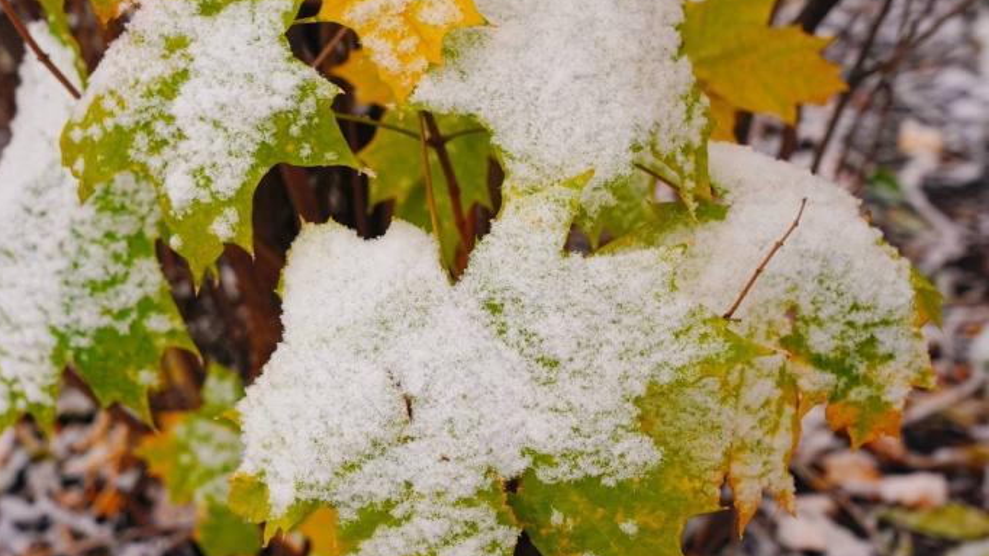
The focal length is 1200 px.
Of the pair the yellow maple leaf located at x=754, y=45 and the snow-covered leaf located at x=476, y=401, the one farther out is the yellow maple leaf.
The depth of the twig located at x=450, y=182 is 38.5 centimetres.
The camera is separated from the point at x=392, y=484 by 33.1 centimetres.
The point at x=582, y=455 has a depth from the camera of 32.6 centimetres.
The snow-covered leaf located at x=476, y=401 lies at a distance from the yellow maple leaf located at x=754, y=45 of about 16.8 centimetres.
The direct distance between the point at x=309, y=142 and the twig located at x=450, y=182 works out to 6.2 centimetres.
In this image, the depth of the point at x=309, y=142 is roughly 33.9 centimetres.
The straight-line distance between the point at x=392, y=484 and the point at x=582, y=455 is 5.2 centimetres.
